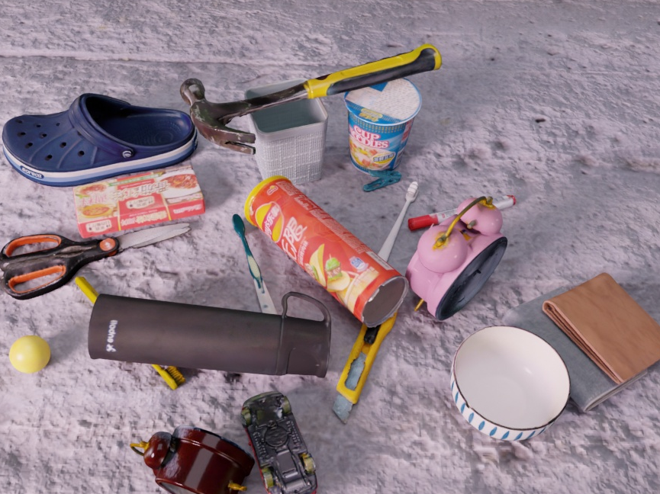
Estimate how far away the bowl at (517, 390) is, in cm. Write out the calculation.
Edge pixels: (450, 385), (569, 385)
Real span across the line of sight ~ 12.1 cm
Span in the image = 569 - 450 = 119 px
Focal length ~ 700 px
Distance = focal length * real span / span in the image = 700 * 12.1 / 119 = 71.2 cm
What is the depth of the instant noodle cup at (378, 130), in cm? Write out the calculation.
Edge pixels: (386, 82), (386, 170)
Real span across the line of sight ~ 11.6 cm
Span in the image = 170 - 82 = 88 px
Distance = focal length * real span / span in the image = 700 * 11.6 / 88 = 92.3 cm
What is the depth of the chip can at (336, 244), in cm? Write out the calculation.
Edge pixels: (252, 188), (396, 311)
Real span across the line of sight ~ 21.8 cm
Span in the image = sqrt((396 - 252)**2 + (311 - 188)**2) = 189 px
Distance = focal length * real span / span in the image = 700 * 21.8 / 189 = 80.7 cm
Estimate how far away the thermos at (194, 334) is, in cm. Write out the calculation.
Edge pixels: (88, 326), (330, 335)
Real span across the line of sight ~ 25.5 cm
Span in the image = sqrt((330 - 88)**2 + (335 - 326)**2) = 242 px
Distance = focal length * real span / span in the image = 700 * 25.5 / 242 = 73.8 cm
